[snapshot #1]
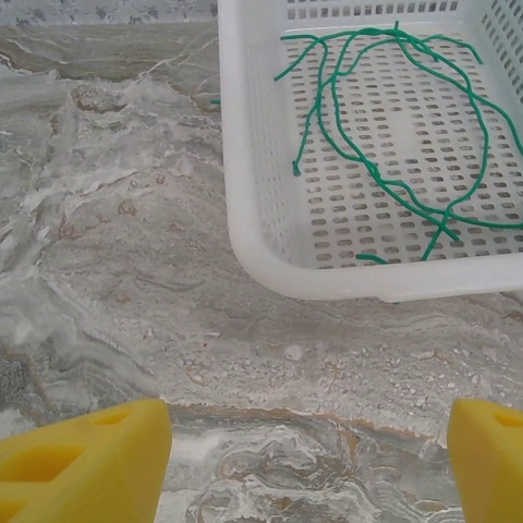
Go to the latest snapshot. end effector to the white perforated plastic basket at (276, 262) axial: 9.6 centimetres.
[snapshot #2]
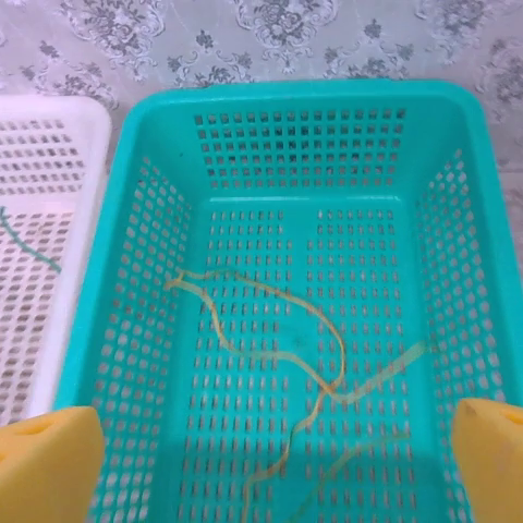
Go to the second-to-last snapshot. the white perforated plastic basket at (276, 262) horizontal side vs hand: Left.
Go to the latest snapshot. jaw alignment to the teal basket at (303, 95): Right: 2.4 centimetres / up: 4.9 centimetres.
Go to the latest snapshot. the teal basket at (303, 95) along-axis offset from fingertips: 27.1 centimetres.
